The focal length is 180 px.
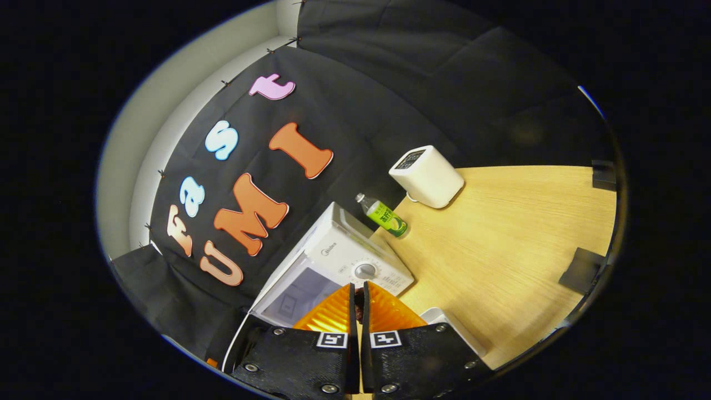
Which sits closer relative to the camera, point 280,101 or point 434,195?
point 434,195

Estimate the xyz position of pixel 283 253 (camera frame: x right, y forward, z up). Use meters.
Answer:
(-0.376, 0.819, -0.287)

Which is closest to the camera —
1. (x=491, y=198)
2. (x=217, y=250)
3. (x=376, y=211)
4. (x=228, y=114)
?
(x=491, y=198)

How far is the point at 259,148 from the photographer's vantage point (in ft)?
2.41

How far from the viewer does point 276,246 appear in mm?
807

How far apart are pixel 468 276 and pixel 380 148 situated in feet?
2.36

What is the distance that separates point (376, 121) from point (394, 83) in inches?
10.86

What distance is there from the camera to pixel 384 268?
334 mm

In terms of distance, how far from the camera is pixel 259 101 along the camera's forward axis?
2.295ft

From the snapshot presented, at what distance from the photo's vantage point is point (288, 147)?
2.473 feet

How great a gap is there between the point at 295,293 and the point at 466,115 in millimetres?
1113

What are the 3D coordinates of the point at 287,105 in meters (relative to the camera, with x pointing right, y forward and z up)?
(-0.357, 0.728, 0.569)

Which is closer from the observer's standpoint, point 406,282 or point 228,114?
point 406,282

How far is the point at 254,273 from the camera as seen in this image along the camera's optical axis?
2.696ft

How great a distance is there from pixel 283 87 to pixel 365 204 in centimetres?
85.1

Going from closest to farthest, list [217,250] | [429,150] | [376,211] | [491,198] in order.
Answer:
1. [491,198]
2. [429,150]
3. [376,211]
4. [217,250]

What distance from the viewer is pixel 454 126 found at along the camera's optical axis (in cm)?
72.7

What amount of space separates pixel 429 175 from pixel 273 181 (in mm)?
665

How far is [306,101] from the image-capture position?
738 mm

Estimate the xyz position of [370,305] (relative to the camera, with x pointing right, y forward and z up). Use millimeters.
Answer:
(8, 98, -74)

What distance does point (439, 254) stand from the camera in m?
0.37

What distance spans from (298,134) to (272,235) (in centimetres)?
56.9

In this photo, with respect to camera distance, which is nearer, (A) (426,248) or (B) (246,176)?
(A) (426,248)
